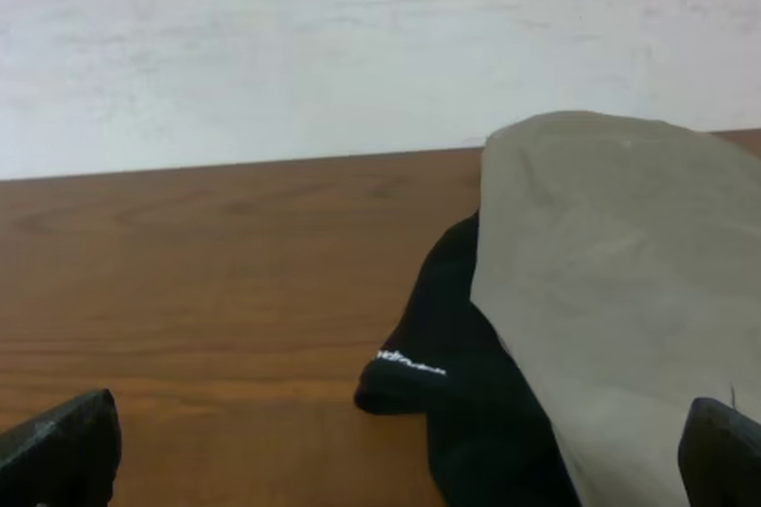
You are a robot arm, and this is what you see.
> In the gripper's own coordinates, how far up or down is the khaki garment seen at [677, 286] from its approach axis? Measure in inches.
3.4 in down
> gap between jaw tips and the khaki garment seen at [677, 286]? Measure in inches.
around 10.4 in
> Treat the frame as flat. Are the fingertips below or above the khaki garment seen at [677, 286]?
below
